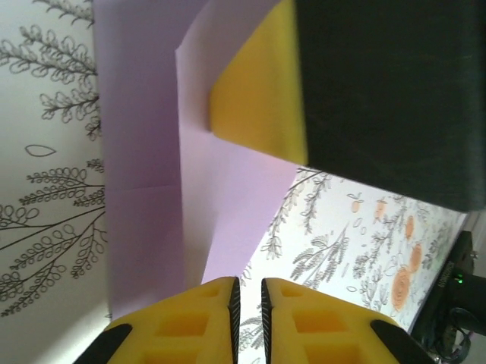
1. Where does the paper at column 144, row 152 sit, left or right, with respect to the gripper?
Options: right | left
left
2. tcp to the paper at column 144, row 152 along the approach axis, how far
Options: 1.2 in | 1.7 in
1.2 in
